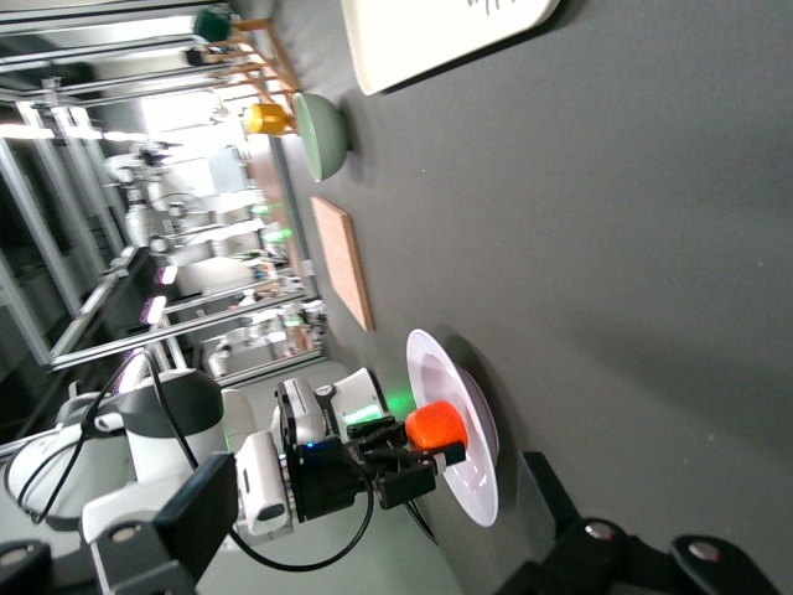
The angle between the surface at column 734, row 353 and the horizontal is 0 degrees.
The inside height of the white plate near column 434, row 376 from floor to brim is 24 mm.
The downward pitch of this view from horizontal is 14 degrees.
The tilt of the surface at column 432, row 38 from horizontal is 1 degree.
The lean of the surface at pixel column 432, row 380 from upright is 65 degrees.
